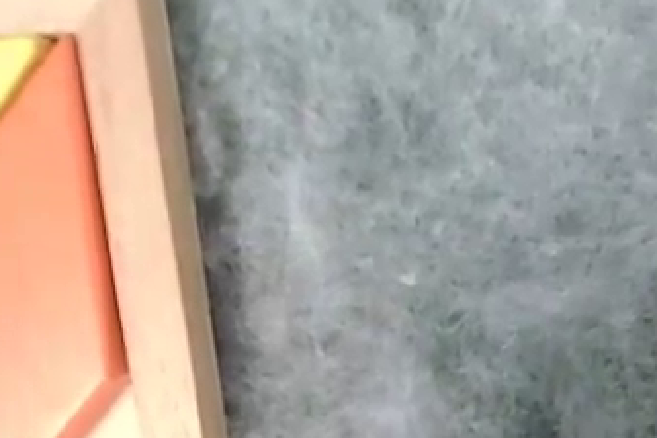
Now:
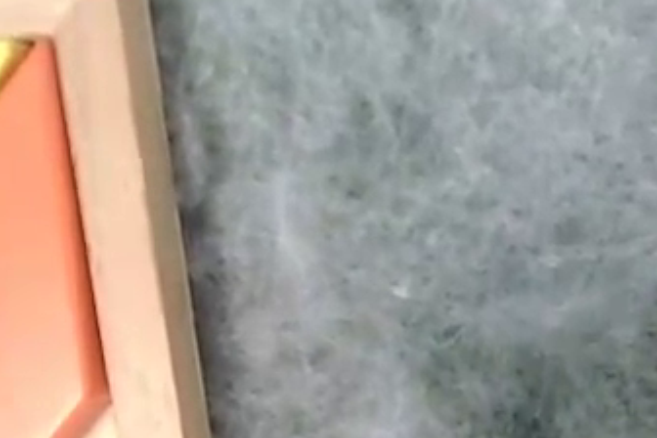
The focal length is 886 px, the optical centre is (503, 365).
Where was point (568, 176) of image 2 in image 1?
[567, 170]
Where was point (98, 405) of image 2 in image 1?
[119, 386]
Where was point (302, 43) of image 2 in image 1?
[313, 42]
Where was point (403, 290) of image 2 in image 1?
[411, 278]
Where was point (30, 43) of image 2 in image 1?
[53, 40]
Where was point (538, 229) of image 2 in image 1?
[539, 220]
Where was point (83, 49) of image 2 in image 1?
[104, 46]
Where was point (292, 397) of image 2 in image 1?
[304, 381]
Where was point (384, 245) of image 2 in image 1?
[392, 235]
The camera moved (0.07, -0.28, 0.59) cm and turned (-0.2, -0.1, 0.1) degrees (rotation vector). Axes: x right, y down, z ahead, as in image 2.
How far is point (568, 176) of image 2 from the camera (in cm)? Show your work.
Same point in image 1: (567, 170)
Lens distortion: small
Corrected for the turn = (567, 170) rotated by (0.2, 0.1, -0.1) degrees = (568, 167)
Shift in y = 167 - 176 = -9 px, too small to triangulate
Depth: about 12.8 cm
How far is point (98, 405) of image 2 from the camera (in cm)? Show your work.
Same point in image 1: (119, 386)
Lens distortion: small
Corrected for the turn = (119, 386) rotated by (0.2, 0.1, -0.1) degrees = (121, 384)
Shift in x = 121 - 98 = 23 px
Pixels from centre = 121 - 503 = -382 px
Depth = (focal length * move right - pixels from centre * move ahead) / shift = (886 * 0.07 - (-382) * 0.59) / 23 = (62.02 - (-225.38)) / 23 = 287.4 / 23 = 12.5 cm
